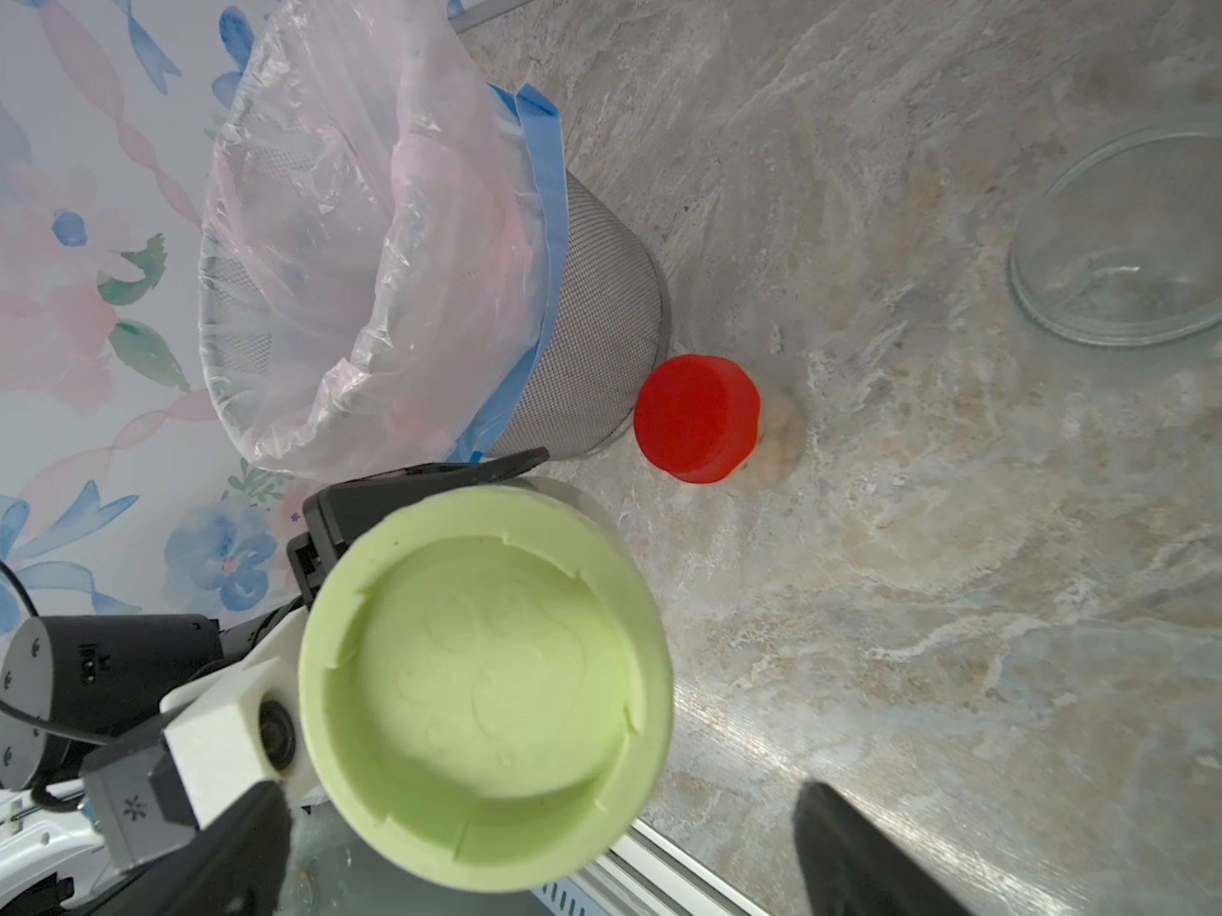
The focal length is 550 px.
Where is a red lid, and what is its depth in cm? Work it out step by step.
Pixel: (695, 417)
Endpoints: (635, 414), (757, 424)
Apparent size = sqrt((757 - 635)^2 + (424 - 414)^2) = 122 px
True size ≈ 7.1 cm
Distance from the camera = focal length * true size / apparent size = 550 * 7.1 / 122 = 32.0 cm
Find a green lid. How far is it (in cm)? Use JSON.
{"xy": [487, 664], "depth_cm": 11.7}
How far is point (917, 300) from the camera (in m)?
0.361
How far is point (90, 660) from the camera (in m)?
0.205
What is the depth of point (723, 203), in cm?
44.9
